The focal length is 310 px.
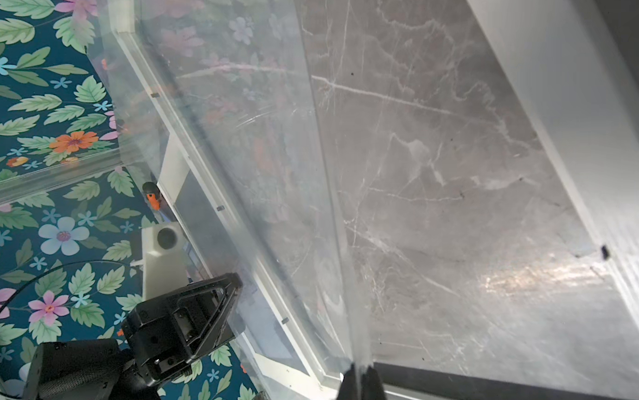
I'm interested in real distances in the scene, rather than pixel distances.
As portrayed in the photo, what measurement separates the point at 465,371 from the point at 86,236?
3.120 feet

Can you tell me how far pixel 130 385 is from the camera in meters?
0.342

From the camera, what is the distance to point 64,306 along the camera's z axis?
2.646 ft

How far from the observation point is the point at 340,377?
325 mm

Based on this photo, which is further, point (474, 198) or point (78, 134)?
point (78, 134)

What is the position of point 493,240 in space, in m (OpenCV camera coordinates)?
(0.084, 0.018, 0.139)

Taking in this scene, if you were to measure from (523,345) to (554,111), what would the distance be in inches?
4.51

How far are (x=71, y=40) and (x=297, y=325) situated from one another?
0.552m

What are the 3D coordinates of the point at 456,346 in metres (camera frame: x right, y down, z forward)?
(0.088, 0.088, 0.187)

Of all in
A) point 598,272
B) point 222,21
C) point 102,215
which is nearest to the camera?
point 598,272

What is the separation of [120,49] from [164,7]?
9.7 cm

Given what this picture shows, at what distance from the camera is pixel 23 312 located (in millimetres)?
778

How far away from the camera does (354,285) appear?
9.88 inches

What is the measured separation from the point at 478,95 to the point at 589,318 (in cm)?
10.0

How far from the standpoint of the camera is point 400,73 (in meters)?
0.144

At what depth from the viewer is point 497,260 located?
141 mm

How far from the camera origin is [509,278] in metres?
0.139

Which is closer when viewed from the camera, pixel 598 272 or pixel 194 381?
pixel 598 272

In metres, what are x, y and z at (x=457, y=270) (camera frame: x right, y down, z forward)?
(0.077, 0.036, 0.163)

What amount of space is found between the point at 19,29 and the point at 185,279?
43.7cm

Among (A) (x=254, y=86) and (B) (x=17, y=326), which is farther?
(B) (x=17, y=326)

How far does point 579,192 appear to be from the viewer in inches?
3.86

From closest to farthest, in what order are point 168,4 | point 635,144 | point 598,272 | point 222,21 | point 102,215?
1. point 635,144
2. point 598,272
3. point 222,21
4. point 168,4
5. point 102,215
